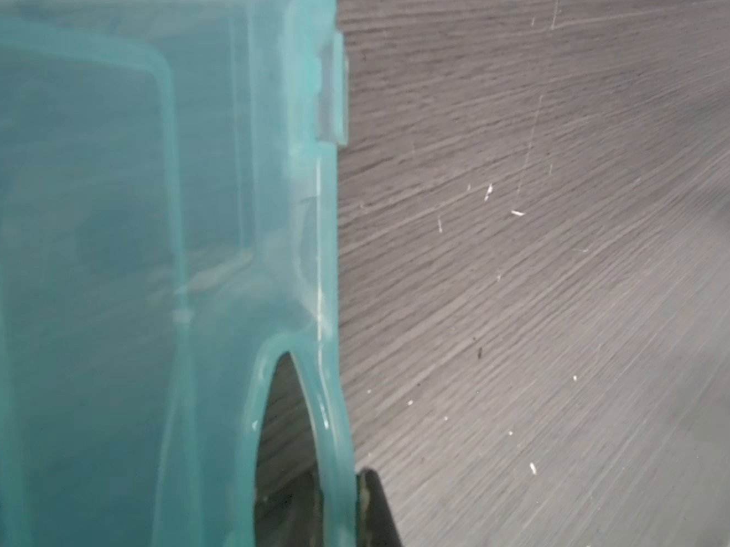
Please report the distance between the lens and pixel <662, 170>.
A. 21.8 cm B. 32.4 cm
A.
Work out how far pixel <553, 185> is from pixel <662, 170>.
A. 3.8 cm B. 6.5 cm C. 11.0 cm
C.
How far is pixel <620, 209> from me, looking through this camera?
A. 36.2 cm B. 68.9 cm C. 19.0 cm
C.
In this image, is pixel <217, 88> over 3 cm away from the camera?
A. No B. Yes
B.
